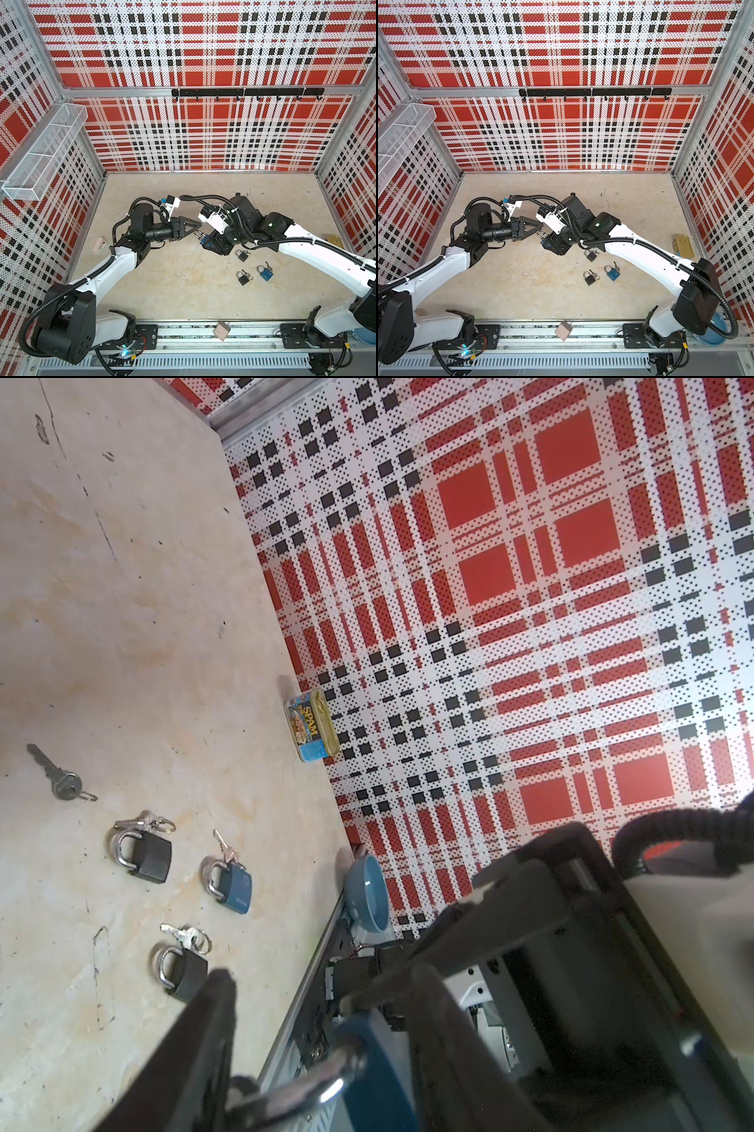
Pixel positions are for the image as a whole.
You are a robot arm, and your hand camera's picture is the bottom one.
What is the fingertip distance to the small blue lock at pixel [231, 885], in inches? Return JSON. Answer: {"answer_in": 12.9}
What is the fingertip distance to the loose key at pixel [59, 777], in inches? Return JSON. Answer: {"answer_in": 10.2}
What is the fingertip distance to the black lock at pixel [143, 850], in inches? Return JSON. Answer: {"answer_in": 10.5}
